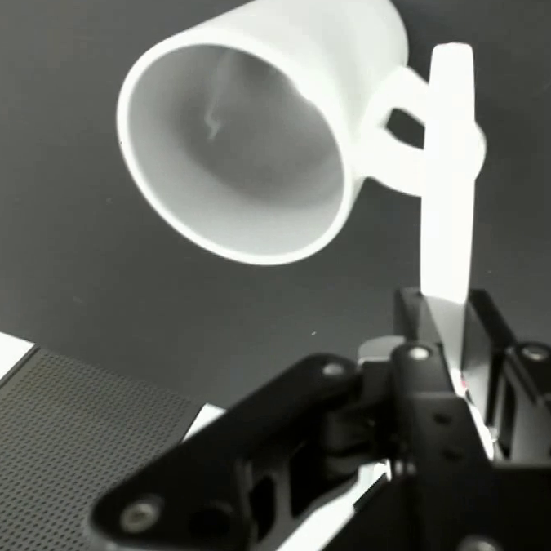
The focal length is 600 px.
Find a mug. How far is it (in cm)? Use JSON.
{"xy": [259, 96], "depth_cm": 28.0}
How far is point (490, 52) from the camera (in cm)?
28.1
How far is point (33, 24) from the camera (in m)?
0.348
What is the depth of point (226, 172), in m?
0.249
